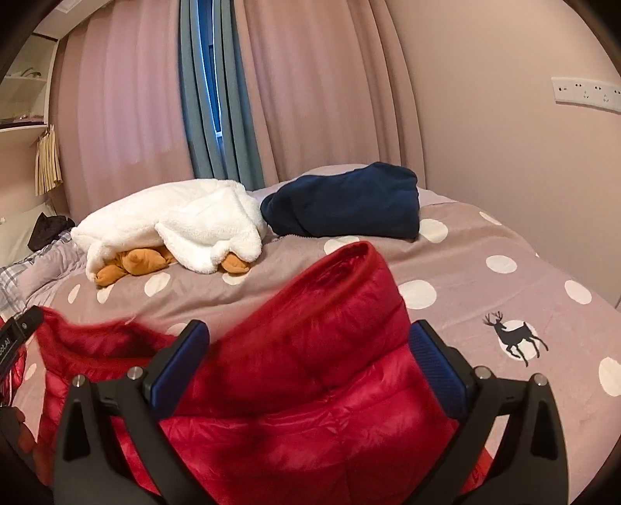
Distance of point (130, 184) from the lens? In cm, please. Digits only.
102.3
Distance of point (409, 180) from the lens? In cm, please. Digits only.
48.4
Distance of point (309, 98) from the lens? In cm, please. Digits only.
101.2
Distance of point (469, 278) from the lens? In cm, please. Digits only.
34.2
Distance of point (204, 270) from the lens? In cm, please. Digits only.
43.1
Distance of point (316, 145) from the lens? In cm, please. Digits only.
112.1
